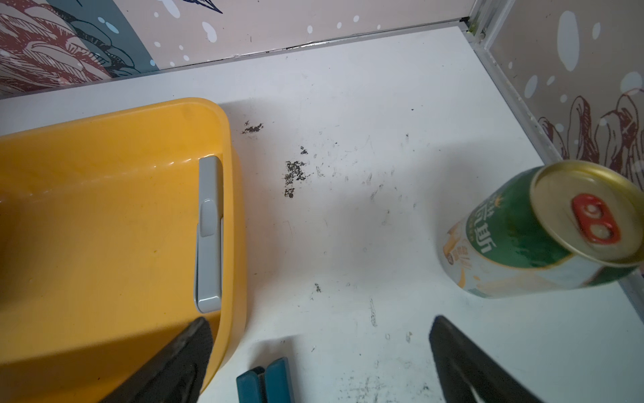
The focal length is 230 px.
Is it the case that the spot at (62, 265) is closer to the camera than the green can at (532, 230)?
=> no
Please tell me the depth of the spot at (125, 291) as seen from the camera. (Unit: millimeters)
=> roughly 224mm
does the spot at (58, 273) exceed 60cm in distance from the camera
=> no
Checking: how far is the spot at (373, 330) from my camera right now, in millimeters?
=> roughly 198mm
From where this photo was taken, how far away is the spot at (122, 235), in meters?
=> roughly 0.248m
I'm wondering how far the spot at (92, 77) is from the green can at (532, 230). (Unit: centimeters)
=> roughly 62.8cm
